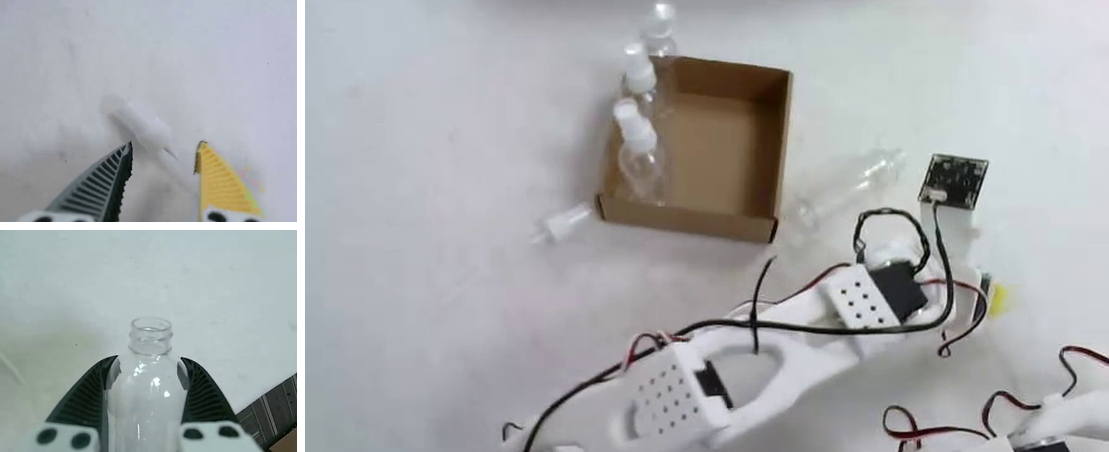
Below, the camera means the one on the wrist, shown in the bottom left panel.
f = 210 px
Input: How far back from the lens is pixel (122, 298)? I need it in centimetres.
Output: roughly 17.8 centimetres
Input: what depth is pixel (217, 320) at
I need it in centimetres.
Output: roughly 20.5 centimetres
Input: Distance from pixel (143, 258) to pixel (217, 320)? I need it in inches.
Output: roughly 3.6 inches
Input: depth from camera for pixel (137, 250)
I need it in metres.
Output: roughly 0.176 metres
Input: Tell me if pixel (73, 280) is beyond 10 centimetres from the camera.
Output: yep
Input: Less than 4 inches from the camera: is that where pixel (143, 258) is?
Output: nope
